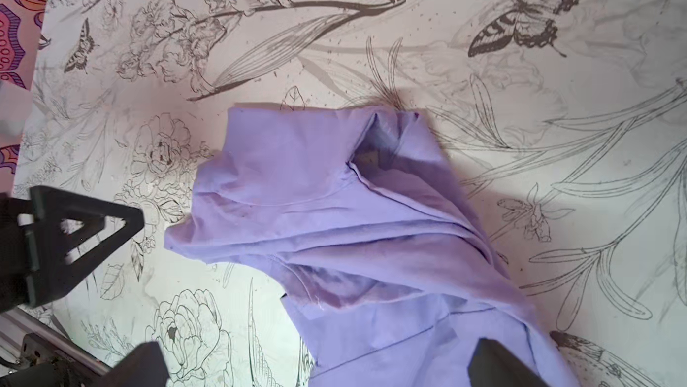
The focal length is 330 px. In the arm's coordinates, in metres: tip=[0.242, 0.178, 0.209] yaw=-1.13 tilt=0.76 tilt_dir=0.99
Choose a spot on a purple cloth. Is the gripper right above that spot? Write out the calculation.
Purple cloth: at (329, 199)
Spot straight below the gripper: (414, 287)
Error right in the picture: about -0.068 m
Error up in the picture: about 0.059 m
Picture right, in the arm's axes = (cos(yaw), sin(yaw)) = (cos(-1.13), sin(-1.13)) = (0.427, -0.904)
Picture up, in the arm's axes = (-sin(yaw), cos(yaw)) = (0.904, 0.427)
Move = error right * picture right + error up * picture up = -0.068 * (0.427, -0.904) + 0.059 * (0.904, 0.427) = (0.024, 0.087) m
Goal = tip + move = (0.242, 0.178) + (0.024, 0.087) = (0.266, 0.265) m
Distance to move = sqrt(0.024^2 + 0.087^2) = 0.090 m
Lined up (within 0.02 m)? 0.090 >= 0.02, so no
